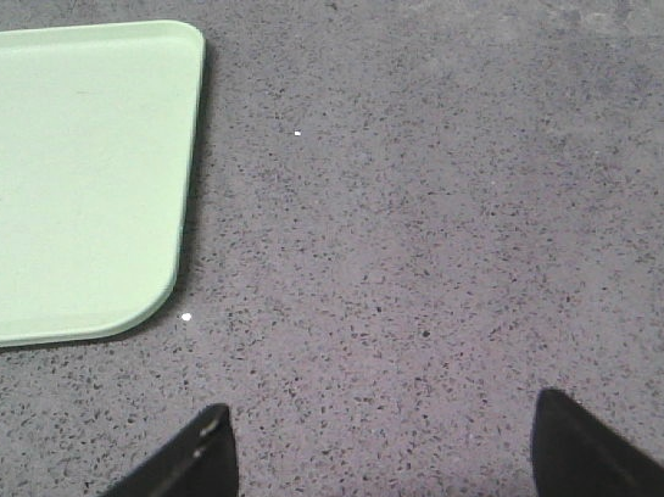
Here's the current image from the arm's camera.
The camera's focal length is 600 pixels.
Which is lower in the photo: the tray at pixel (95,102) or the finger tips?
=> The finger tips.
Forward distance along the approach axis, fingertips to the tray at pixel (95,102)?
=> Around 0.312m.
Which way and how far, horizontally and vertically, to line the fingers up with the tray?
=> 0.190m to the left, 0.039m up.
